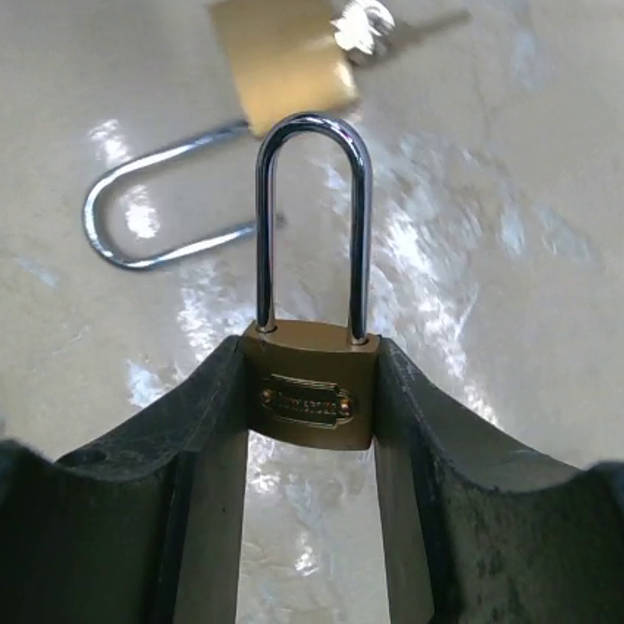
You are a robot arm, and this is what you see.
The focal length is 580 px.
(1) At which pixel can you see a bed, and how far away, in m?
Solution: Bed not visible
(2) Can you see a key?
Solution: Yes
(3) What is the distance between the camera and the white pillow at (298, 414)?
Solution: Not in frame
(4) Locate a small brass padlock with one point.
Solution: (307, 405)
